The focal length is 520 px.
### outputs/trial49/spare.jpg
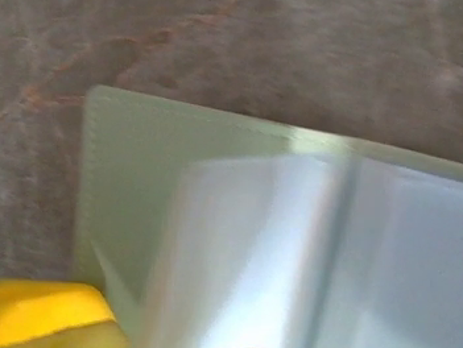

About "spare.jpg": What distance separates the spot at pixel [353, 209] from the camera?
That's 12 centimetres.
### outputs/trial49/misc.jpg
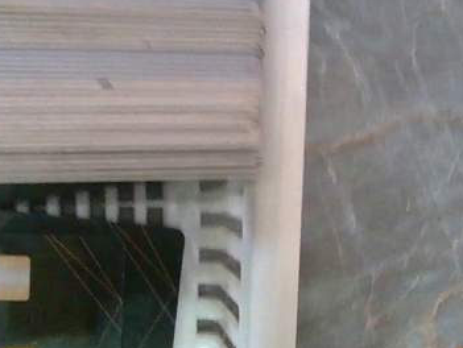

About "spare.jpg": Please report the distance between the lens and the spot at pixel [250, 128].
About 14 centimetres.
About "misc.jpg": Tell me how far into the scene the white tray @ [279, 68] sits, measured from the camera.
Looks like 10 centimetres.
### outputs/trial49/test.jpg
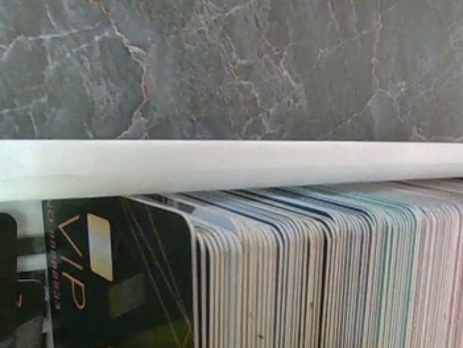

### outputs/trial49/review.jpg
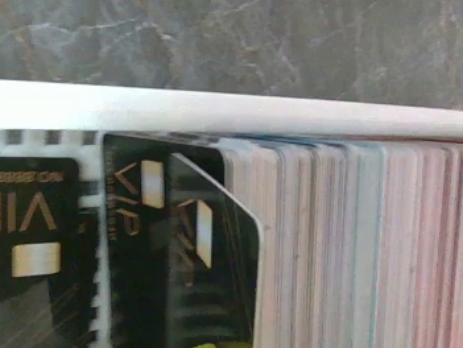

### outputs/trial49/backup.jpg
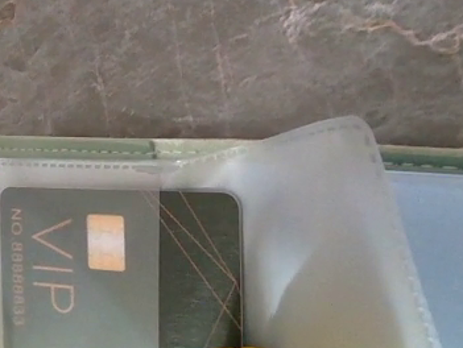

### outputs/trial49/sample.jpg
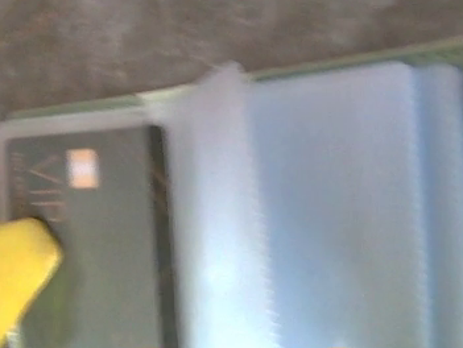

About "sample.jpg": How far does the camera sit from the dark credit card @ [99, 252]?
The camera is 15 centimetres from the dark credit card @ [99, 252].
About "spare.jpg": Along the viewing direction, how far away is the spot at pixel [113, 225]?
Depth: 17 centimetres.
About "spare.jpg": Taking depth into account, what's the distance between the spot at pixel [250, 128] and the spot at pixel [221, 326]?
6 centimetres
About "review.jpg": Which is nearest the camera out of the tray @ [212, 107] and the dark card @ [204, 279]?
It looks like the dark card is nearer.
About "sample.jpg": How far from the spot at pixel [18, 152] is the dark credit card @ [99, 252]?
Just about 4 centimetres.
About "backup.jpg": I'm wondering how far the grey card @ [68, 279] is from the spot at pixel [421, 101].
My estimate is 8 centimetres.
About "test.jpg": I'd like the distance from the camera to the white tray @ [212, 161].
Approximately 9 centimetres.
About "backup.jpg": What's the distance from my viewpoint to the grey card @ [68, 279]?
Looks like 11 centimetres.
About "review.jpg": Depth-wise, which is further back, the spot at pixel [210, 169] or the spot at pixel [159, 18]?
The spot at pixel [159, 18] sits farther back.
